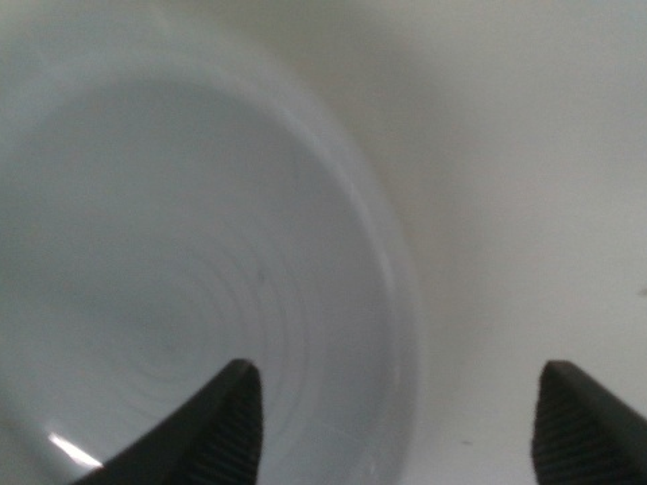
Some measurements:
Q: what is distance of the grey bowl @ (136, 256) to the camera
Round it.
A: Roughly 20 cm.
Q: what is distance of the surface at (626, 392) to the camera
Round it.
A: Roughly 16 cm.
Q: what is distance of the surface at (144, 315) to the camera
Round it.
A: Roughly 20 cm.
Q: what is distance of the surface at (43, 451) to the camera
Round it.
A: Roughly 22 cm.
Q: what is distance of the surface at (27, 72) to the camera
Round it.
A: Roughly 20 cm.
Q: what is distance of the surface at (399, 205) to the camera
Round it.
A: Roughly 17 cm.
